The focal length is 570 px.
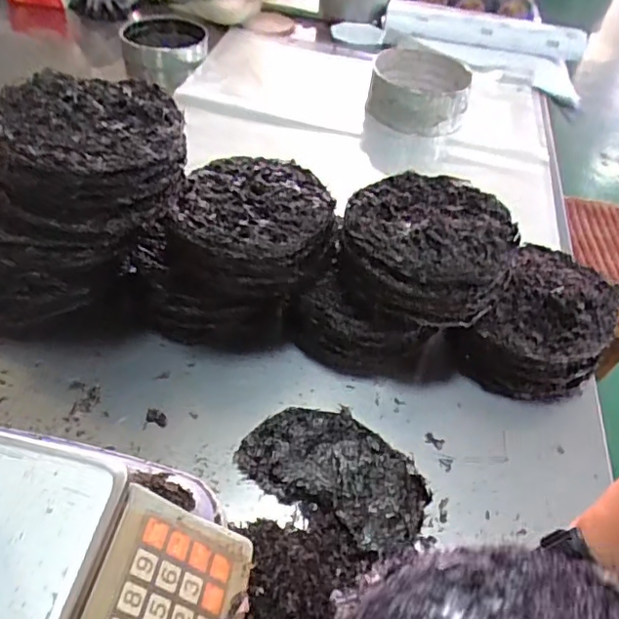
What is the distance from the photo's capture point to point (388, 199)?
70.1cm

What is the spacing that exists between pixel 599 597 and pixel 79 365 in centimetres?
59.2

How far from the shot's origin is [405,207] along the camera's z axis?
2.265 feet

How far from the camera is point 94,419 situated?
63.6 cm

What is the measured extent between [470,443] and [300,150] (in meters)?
0.720

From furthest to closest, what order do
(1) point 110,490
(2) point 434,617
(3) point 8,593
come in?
(1) point 110,490
(3) point 8,593
(2) point 434,617

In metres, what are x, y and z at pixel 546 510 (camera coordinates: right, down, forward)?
(0.260, 0.220, 0.626)

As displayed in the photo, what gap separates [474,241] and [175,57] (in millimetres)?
861

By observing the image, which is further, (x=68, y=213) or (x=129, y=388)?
(x=129, y=388)

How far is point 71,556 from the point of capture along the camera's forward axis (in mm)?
282

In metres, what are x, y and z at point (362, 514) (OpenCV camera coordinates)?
(0.053, 0.205, 0.573)

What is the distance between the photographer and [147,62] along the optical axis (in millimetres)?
1162

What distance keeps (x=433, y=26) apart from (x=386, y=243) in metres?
1.276

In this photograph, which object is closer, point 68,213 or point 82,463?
point 82,463

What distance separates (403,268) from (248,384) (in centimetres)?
23.2

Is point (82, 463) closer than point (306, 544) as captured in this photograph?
Yes

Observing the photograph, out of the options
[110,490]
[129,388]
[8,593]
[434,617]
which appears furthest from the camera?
[129,388]

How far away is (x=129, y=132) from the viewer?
23.64 inches

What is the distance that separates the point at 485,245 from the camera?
2.154 feet

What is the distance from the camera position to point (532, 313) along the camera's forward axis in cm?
70.6

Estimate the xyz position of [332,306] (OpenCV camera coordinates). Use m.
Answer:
(0.027, -0.004, 0.681)

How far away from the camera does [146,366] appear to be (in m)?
0.692

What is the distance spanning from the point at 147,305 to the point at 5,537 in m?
0.435
